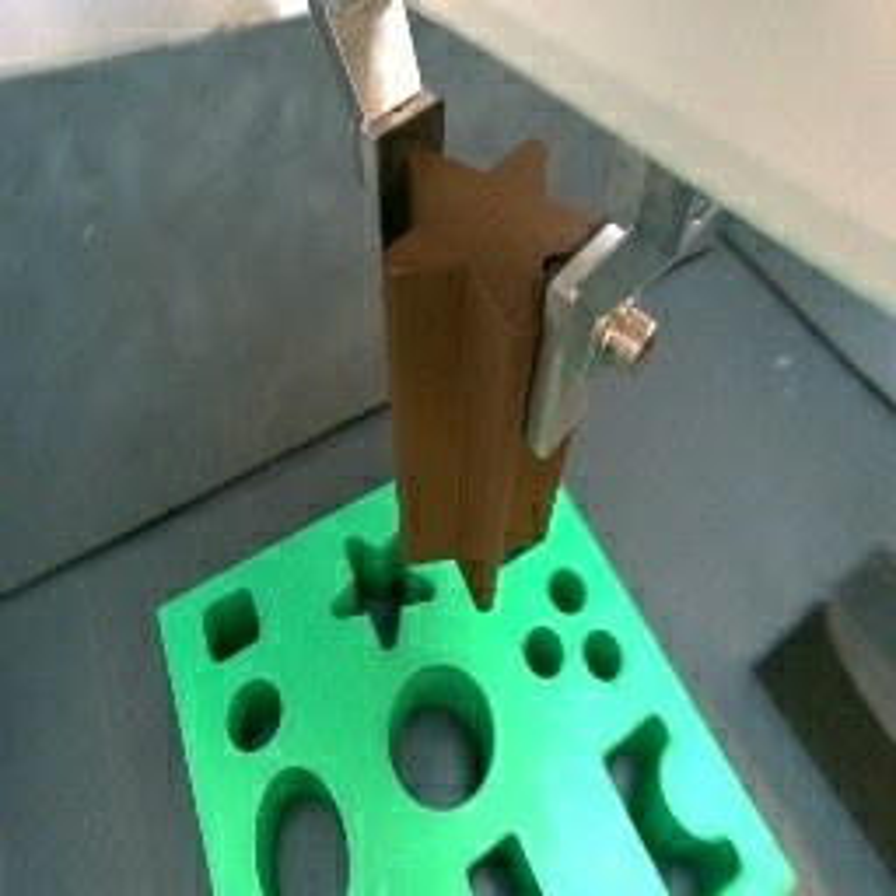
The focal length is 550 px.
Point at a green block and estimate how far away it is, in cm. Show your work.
Position in the image: (561, 687)
Edges: (176, 691), (684, 691)
Apparent size = 684 - 176 = 508 px
True size: about 25.6 cm
Depth = focal length * true size / apparent size = 550 * 25.6 / 508 = 27.7 cm
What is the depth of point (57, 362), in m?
0.33
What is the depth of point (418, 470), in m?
0.16
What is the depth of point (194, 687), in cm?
26.8
